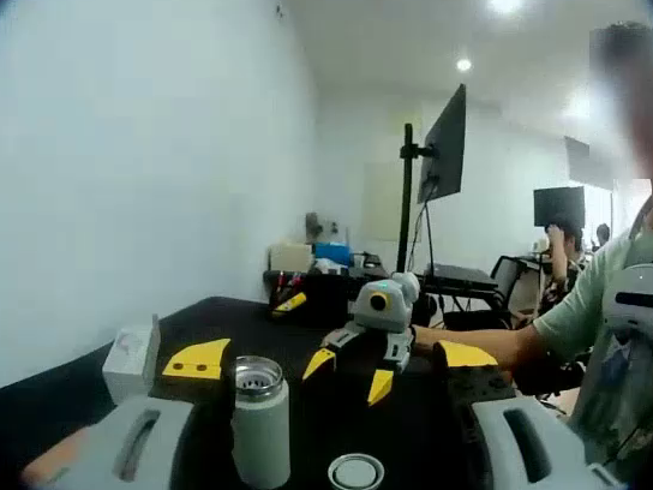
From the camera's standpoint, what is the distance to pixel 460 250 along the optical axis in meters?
2.388

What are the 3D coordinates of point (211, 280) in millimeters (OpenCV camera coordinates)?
(-416, 132, 852)

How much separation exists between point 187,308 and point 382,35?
209.5 centimetres

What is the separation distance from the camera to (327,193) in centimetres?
247.2

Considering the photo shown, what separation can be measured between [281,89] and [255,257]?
1.026 m

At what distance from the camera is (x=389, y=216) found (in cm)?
243.2

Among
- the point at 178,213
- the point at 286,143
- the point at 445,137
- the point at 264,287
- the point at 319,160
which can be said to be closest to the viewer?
the point at 178,213

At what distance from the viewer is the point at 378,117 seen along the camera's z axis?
90.96 inches

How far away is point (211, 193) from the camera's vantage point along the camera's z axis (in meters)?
0.817

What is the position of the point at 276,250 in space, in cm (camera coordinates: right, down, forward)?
(-28.3, 3.2, 142.6)

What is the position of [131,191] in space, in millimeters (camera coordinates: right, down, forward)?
(-458, -118, 455)

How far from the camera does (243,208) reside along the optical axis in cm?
107.0

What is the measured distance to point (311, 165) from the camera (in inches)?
89.98

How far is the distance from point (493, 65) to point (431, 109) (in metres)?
0.886

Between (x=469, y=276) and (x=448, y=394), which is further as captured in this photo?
(x=469, y=276)

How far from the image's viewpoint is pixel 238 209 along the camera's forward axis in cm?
102.7

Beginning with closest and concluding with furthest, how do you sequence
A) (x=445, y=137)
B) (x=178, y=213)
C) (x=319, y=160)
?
(x=178, y=213)
(x=445, y=137)
(x=319, y=160)

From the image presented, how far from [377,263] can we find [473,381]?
1.792 metres

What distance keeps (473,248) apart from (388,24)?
2.253 metres

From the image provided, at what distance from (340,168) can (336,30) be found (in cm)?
133.6

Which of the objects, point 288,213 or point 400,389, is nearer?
point 400,389

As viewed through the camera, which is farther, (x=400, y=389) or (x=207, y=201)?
(x=207, y=201)

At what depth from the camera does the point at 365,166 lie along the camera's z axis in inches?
94.44
